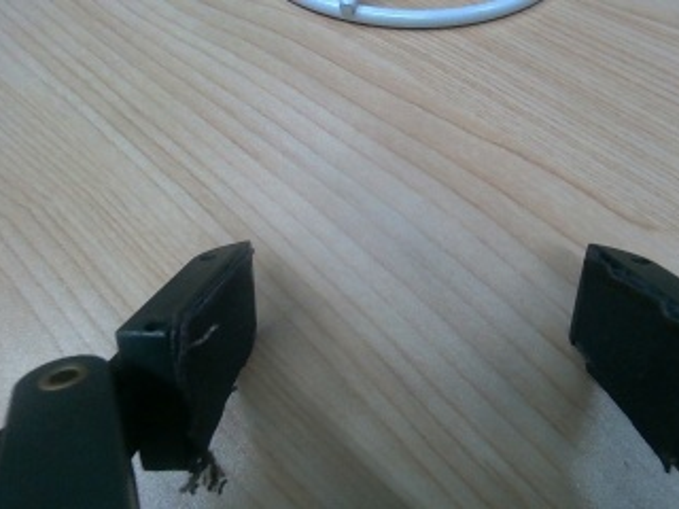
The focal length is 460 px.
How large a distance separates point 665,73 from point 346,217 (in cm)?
11.9

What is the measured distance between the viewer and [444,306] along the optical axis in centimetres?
11.6

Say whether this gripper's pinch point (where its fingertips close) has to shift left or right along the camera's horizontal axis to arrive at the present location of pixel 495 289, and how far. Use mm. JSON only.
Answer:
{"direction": "right", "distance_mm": 24}

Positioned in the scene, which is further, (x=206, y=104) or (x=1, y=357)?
(x=206, y=104)

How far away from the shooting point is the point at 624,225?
0.397 ft

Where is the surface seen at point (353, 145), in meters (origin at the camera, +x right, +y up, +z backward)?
(0.005, 0.034, -0.144)

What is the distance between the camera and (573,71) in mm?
150

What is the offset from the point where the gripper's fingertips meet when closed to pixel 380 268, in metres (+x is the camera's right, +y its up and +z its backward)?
(-0.005, 0.003, -0.011)

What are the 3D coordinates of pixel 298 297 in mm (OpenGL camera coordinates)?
(-10, -11, -121)

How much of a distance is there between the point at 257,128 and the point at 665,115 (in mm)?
129

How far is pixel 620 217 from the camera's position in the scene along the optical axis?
123mm

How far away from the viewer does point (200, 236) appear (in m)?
0.133

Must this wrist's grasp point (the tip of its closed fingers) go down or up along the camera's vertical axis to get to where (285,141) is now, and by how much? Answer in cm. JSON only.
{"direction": "up", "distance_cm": 4.2}

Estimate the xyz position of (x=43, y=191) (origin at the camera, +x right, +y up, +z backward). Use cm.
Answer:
(-8.9, 1.9, -14.5)

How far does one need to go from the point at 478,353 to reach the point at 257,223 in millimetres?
70

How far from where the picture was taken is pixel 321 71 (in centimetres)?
16.1

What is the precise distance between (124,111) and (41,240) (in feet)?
0.169

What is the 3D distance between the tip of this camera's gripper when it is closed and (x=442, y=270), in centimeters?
1.5

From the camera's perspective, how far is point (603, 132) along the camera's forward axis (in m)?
0.137

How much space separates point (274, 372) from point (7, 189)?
0.104 metres

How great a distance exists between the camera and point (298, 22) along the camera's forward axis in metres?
0.174

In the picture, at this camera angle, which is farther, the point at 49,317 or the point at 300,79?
the point at 300,79

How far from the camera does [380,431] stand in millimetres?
102

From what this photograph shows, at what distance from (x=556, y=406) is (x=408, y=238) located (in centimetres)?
5.5
